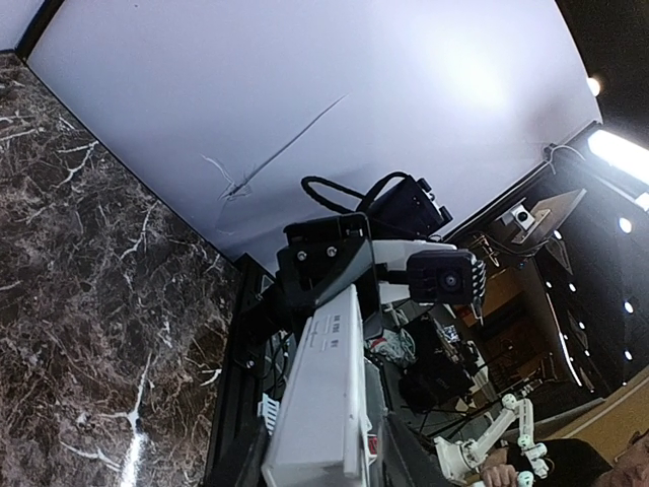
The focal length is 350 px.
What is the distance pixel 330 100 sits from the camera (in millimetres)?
637

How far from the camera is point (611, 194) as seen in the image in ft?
1.684

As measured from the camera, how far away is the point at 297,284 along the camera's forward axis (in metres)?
0.208

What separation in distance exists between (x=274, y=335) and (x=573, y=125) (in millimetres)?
855

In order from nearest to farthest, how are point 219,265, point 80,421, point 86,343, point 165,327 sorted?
point 80,421 < point 86,343 < point 165,327 < point 219,265

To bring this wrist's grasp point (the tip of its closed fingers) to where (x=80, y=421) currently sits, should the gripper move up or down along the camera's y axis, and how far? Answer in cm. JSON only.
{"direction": "down", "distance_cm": 13.1}

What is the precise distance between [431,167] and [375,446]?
60.4 centimetres

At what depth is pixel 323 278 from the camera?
20.4cm

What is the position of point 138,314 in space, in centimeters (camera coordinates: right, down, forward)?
(-24.9, 9.7, 43.9)

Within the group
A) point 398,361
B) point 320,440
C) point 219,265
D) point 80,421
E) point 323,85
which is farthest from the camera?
point 398,361

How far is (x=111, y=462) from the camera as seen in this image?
0.273 metres

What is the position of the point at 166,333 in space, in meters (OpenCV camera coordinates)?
(-0.217, 0.128, 0.464)

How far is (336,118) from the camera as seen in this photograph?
654 mm

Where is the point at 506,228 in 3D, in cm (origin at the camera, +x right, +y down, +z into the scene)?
(47.1, -4.0, 77.4)

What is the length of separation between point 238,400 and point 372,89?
23.72 inches

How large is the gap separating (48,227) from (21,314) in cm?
14.1

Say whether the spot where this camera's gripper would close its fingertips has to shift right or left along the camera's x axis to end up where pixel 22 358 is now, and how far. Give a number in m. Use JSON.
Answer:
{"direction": "left", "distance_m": 0.307}

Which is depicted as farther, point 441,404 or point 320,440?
point 441,404

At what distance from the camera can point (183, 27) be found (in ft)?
1.775

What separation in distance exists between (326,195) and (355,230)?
49.1 centimetres

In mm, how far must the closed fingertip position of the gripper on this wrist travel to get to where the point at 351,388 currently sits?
16

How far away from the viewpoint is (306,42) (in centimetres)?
57.5

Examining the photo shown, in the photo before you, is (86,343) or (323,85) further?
(323,85)

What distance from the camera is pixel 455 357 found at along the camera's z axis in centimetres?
336.2

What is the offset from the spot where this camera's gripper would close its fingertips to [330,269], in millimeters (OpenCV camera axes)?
(7, -38, 134)

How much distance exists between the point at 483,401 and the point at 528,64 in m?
3.896
